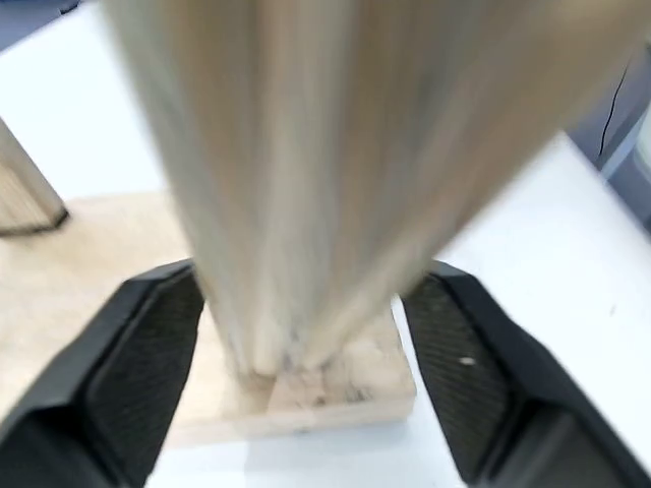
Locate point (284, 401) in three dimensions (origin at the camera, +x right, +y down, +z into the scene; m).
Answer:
(-0.014, 0.052, 0.111)

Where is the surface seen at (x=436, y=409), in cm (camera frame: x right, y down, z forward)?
(2.7, 3.7, 7.4)

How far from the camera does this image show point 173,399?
72 mm

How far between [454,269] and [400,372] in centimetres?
5.3

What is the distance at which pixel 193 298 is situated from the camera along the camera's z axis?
78 mm

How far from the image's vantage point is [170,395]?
0.071m

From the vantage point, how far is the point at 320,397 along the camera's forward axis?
0.361ft

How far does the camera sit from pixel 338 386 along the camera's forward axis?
11.1 cm

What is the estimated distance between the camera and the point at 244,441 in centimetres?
11.4

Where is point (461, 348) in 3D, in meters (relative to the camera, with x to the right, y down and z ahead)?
(0.028, 0.019, 0.063)

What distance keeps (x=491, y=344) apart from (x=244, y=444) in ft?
0.322

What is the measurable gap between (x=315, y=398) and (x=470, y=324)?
0.229 ft

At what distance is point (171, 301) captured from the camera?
71mm

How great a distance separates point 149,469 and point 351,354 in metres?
0.070

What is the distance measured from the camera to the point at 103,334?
0.058 metres

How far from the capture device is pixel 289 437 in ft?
0.373
